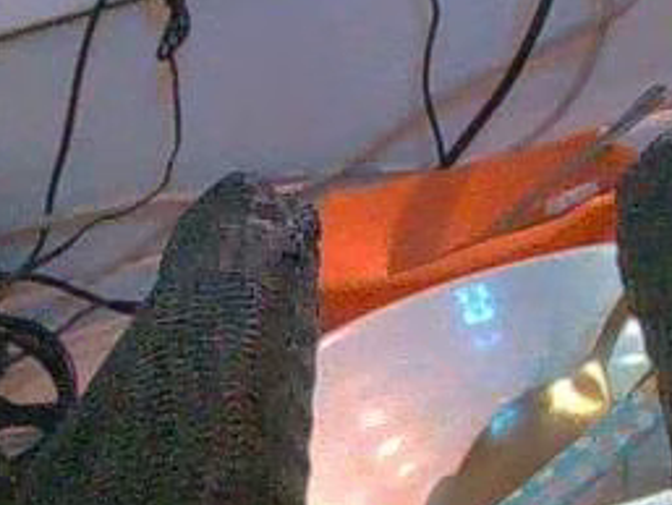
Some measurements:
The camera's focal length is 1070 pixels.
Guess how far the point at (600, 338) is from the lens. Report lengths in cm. Around 29.0 centimetres.
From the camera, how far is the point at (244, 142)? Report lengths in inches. Around 25.2 inches.
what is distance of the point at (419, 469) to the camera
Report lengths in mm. Around 278 millimetres.
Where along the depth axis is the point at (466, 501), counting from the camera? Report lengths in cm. Around 26.6 centimetres.
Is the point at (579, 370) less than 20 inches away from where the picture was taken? Yep.
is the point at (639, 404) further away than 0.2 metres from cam Yep.
